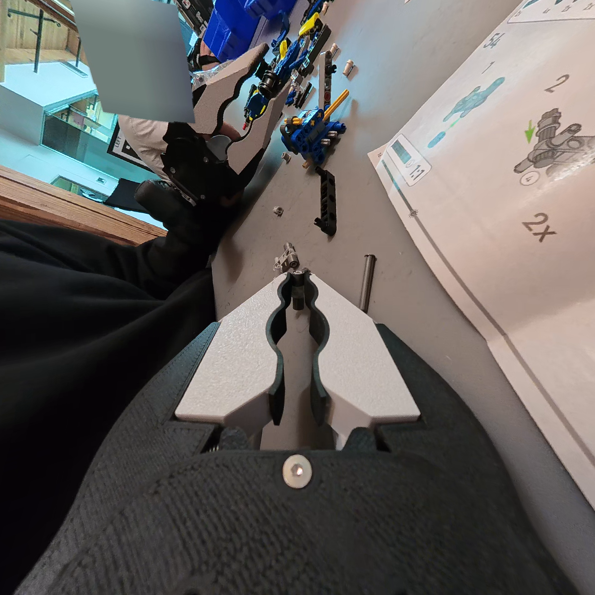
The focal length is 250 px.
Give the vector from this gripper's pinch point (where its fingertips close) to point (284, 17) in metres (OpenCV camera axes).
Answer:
(-0.020, -0.432, 0.246)

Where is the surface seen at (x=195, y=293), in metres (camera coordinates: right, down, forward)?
(-0.135, -0.005, 0.328)

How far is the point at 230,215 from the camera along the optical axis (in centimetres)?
36.7

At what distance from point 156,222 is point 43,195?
98.4 centimetres

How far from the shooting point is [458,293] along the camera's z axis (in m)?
0.089

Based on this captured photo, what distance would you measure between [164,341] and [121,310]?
0.235 feet

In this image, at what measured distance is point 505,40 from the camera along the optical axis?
10.8cm

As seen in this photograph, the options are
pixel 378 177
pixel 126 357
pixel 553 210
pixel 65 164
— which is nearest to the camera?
pixel 553 210

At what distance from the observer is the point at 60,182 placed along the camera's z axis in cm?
376.4

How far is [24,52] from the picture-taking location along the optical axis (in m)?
3.907

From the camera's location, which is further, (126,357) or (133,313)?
(133,313)

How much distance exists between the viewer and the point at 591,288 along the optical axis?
0.231ft

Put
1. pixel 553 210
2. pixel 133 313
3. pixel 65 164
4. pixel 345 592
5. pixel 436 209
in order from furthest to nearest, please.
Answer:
pixel 65 164 > pixel 133 313 > pixel 436 209 > pixel 553 210 > pixel 345 592

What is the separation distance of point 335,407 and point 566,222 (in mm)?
83

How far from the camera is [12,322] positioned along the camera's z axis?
0.220m

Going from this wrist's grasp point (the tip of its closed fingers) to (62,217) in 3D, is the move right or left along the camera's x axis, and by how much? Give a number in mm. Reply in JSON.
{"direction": "left", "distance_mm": 671}

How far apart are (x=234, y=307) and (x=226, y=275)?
6.4 centimetres

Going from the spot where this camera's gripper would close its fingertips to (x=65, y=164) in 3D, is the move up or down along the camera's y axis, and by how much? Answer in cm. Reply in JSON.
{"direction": "up", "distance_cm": 206.5}

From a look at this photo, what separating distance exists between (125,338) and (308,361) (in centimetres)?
19.8

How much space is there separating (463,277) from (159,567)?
0.346 feet

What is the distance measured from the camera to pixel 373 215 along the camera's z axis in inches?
5.82

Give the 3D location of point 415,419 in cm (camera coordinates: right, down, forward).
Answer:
(3.0, 3.1, 6.4)

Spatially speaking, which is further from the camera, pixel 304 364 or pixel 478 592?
pixel 304 364

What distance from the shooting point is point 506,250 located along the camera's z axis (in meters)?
0.080

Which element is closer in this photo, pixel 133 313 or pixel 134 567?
pixel 134 567

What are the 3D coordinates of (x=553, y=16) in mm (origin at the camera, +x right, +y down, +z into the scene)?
(95, -104, 92)

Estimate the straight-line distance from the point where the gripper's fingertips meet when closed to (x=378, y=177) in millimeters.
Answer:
78
